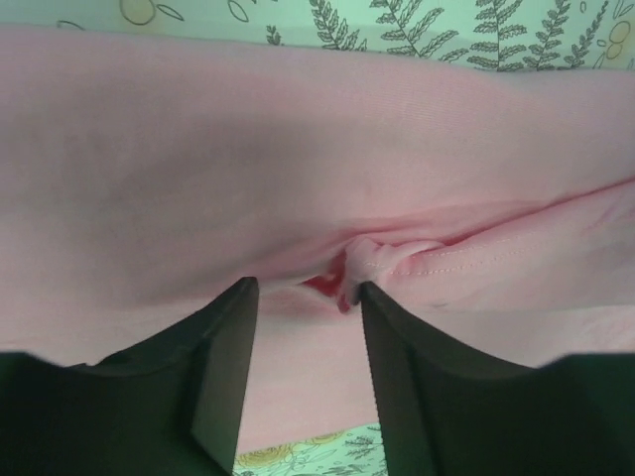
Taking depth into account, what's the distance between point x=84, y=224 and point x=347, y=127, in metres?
0.091 metres
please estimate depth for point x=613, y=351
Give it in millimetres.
277 millimetres
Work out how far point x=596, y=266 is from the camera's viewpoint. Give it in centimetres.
19.1 centimetres
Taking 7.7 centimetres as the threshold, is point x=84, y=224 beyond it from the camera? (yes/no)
Yes
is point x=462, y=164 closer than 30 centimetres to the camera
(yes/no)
Yes
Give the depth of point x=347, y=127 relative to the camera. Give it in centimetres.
12.1 centimetres
